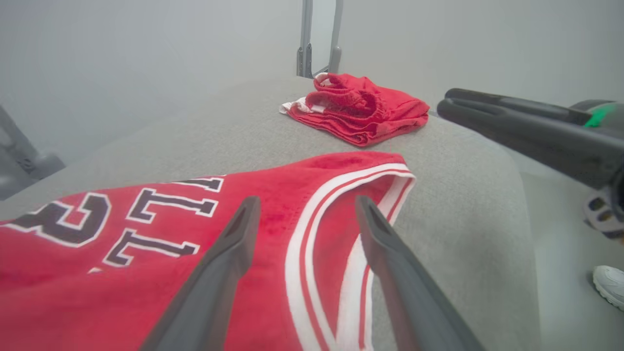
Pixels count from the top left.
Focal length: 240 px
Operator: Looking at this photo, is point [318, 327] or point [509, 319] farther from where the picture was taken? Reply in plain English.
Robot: Point [509, 319], by depth.
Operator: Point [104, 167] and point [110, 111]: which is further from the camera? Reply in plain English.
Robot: Point [110, 111] is more distant.
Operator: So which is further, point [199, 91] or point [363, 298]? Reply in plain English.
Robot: Point [199, 91] is more distant.
